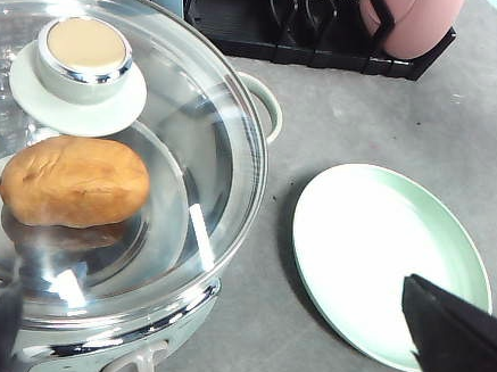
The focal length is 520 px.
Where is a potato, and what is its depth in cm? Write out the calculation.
Pixel: (66, 181)
Opposite edges: (1, 181), (148, 181)
Size in the image = 148 - 1 = 147 px
Real size ≈ 9.2 cm
Depth = focal length · real size / size in the image = 520 · 9.2 / 147 = 32.5 cm
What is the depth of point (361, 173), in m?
0.530
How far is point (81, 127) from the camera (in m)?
0.262
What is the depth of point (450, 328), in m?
0.098
